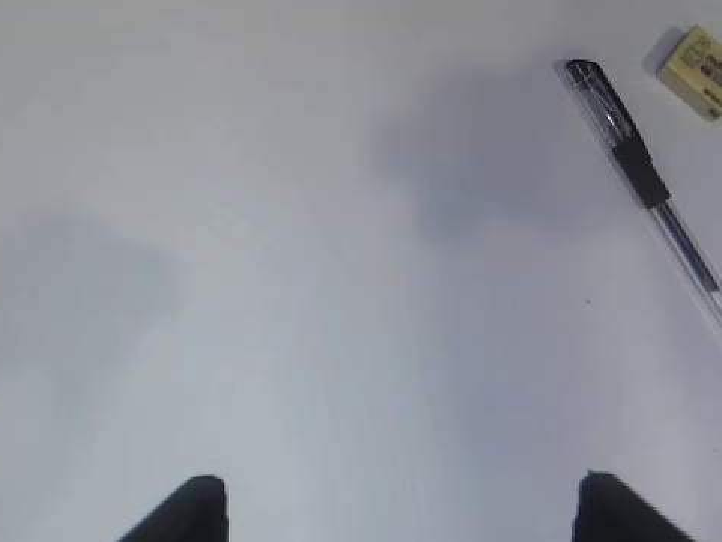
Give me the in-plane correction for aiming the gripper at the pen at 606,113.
Right 85 mm, up 48 mm.
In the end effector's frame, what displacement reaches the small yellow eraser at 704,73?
Right 124 mm, up 63 mm, forward 218 mm.
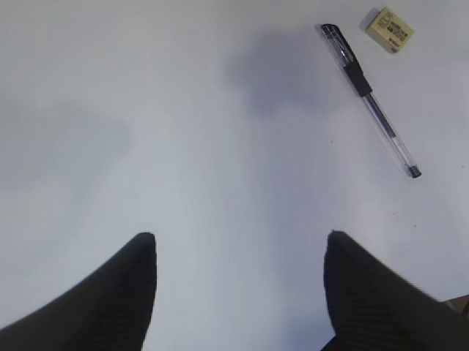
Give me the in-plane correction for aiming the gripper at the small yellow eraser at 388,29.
Right 123 mm, up 69 mm.
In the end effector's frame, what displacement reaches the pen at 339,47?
Right 83 mm, up 55 mm, forward 214 mm.
